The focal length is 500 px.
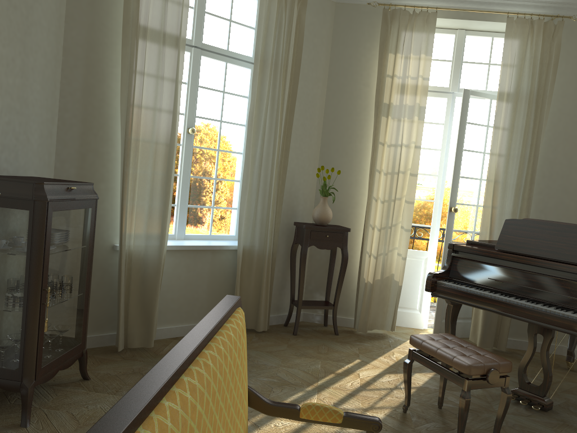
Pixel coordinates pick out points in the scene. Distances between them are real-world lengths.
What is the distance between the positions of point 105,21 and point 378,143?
2843 millimetres

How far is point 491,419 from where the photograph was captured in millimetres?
3554

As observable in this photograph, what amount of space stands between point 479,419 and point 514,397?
547mm

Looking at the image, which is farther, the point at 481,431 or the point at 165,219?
the point at 165,219

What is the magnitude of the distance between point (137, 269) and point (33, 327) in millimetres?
1334

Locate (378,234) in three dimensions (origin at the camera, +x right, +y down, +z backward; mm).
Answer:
(942, 186, -5237)

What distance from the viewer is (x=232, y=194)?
5.20 meters

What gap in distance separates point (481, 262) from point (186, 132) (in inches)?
113

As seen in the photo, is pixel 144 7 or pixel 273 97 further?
pixel 273 97

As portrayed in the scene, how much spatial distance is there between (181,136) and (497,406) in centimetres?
355

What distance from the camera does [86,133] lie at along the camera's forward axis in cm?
392

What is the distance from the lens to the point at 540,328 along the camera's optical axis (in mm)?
3855

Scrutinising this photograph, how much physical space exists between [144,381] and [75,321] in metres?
2.53

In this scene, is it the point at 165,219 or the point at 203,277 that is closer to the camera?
the point at 165,219

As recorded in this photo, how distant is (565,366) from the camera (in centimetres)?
493

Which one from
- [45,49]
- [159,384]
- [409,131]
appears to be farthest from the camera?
[409,131]

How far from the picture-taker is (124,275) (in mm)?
4091

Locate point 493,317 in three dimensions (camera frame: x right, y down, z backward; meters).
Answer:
(2.14, 1.05, -5.20)

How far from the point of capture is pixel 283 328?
17.1ft

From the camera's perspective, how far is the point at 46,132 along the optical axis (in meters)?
3.65

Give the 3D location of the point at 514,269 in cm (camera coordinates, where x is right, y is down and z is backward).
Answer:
(171, 40, -380)

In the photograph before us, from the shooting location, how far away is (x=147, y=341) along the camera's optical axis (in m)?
4.16

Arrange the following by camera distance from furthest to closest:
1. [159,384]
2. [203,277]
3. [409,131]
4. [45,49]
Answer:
[409,131] → [203,277] → [45,49] → [159,384]
